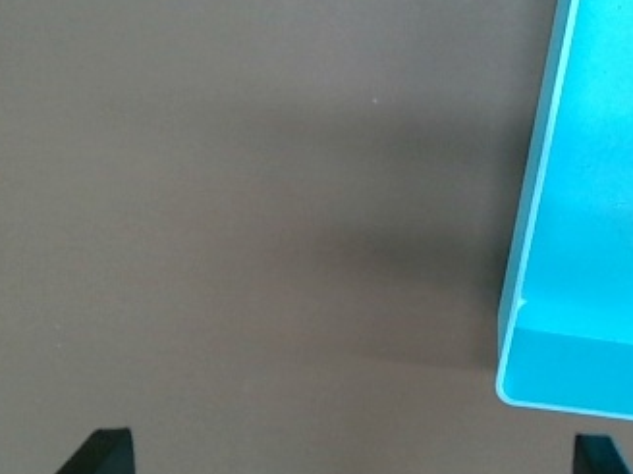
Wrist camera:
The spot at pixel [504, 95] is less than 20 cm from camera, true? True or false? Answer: false
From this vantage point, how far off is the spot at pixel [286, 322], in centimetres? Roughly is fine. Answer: 61 cm
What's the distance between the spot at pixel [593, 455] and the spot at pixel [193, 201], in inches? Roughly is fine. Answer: 19 in
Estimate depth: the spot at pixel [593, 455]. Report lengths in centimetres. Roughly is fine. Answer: 13 cm
